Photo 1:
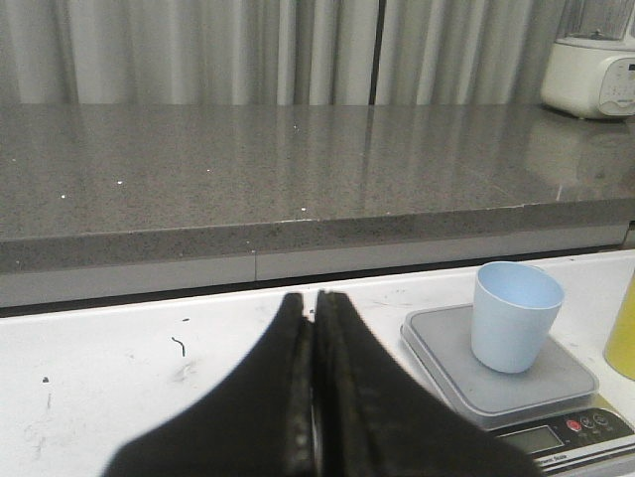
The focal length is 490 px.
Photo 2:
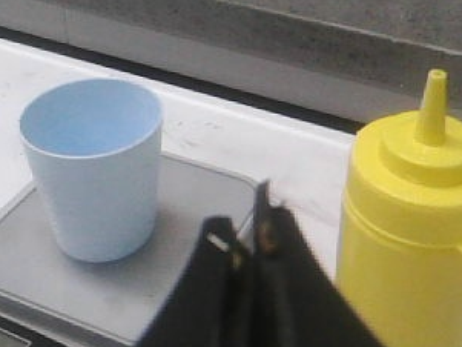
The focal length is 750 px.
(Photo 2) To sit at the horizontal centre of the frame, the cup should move right.
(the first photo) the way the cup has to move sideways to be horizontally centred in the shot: left.
